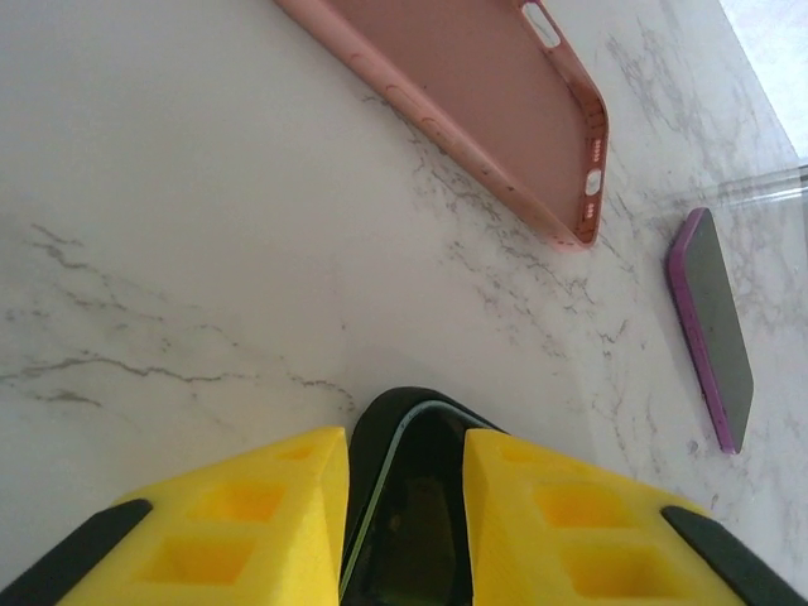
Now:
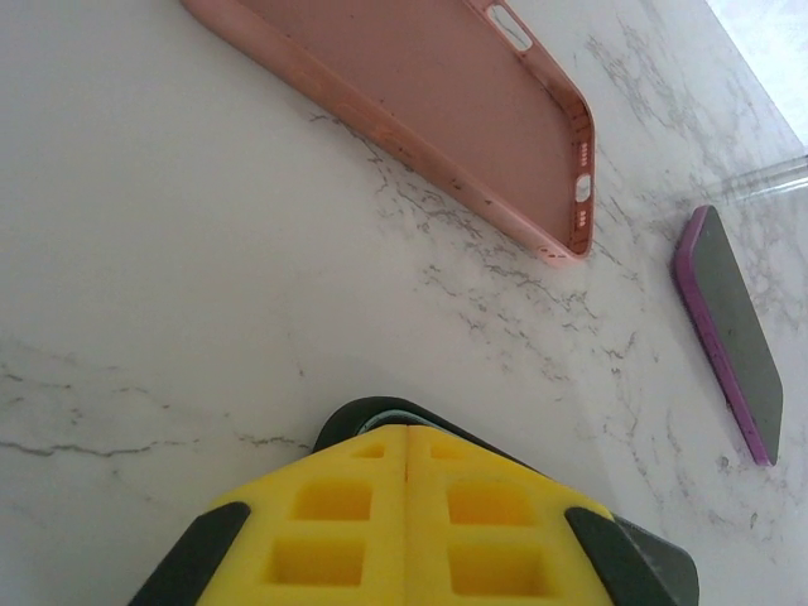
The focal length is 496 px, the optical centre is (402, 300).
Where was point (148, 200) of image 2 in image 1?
[227, 162]
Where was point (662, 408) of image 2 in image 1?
[644, 391]
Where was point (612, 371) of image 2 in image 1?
[604, 353]
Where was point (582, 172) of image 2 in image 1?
[594, 167]
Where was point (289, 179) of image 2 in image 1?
[342, 154]
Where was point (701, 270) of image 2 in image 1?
[691, 268]
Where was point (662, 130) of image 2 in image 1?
[668, 132]
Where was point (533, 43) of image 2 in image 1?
[561, 41]
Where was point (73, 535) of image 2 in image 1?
[162, 444]
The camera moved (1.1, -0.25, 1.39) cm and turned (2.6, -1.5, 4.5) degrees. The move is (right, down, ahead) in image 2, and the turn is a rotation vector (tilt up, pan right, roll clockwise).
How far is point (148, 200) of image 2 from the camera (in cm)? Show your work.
Match in image 1: (227, 162)
Lens distortion: small
With the camera's turn undone = (227, 162) rotated by (-2.6, 1.5, -4.5) degrees = (234, 200)
Parallax in x = 234 − 148 = 86 px
Pixels from centre = 234 − 402 = -168 px
Depth = (focal length × move right − pixels from centre × move ahead) / parallax = (496 × 1.1 − (-168) × 1.39) / 86 = (545.6 − (-233.52)) / 86 = 779.12 / 86 = 9.1 cm
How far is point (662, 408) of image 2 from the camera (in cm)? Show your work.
Match in image 1: (644, 391)
Lens distortion: small
With the camera's turn undone = (644, 391) rotated by (-2.6, 1.5, -4.5) degrees = (670, 396)
Parallax in y = 396 − 408 = -12 px
Pixels from centre = 396 − 300 = 96 px
Depth = (focal length × move down − pixels from centre × move ahead) / parallax = (496 × (-0.25) − 96 × 1.39) / (-12) = (-124 − 133.44) / (-12) = -257.44 / (-12) = 21.5 cm
